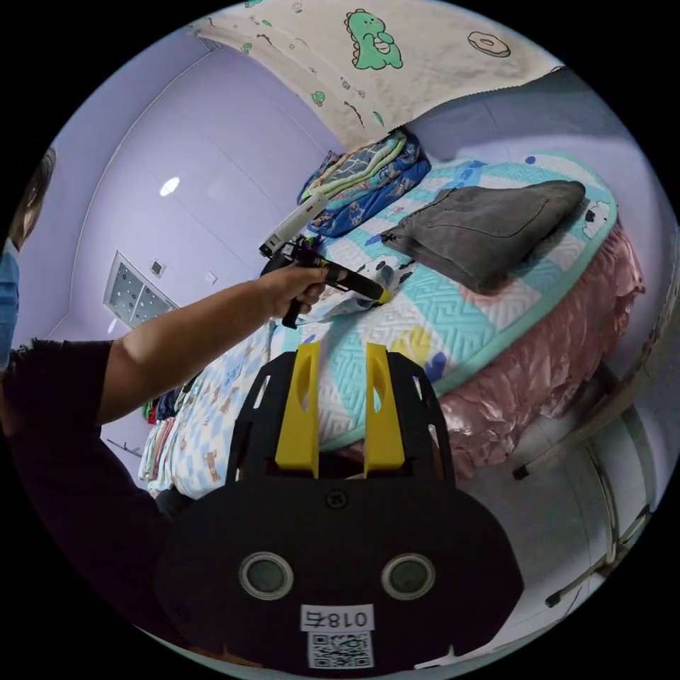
Tell me how far it is between the spot at pixel (x=428, y=188) and the spot at pixel (x=349, y=204). In inches, please. Number only.
11.7
Which one is closer up, the spot at pixel (x=349, y=204) or the spot at pixel (x=247, y=216)?
spot at pixel (x=349, y=204)
What's nearer the camera in this picture, the spot at pixel (x=428, y=188) or the spot at pixel (x=227, y=252)?
spot at pixel (x=428, y=188)
Which of the spot at pixel (x=372, y=245) or the spot at pixel (x=214, y=210) is the shorter distance from the camera?
spot at pixel (x=372, y=245)
What's the depth of the spot at pixel (x=270, y=179) in this frame? In inches, please. Number only.
45.0
